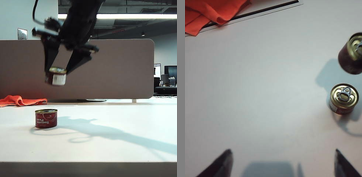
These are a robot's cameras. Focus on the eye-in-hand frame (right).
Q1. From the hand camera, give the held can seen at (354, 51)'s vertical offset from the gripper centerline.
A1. A correction of 9mm up.

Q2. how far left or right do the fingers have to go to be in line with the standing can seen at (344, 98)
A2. Estimate: 88mm to the right.

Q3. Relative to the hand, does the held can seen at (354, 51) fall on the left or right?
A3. Right, I think.

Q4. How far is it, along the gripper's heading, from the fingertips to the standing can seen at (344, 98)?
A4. Around 188mm forward.

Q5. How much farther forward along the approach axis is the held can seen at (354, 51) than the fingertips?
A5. About 172mm along the axis.

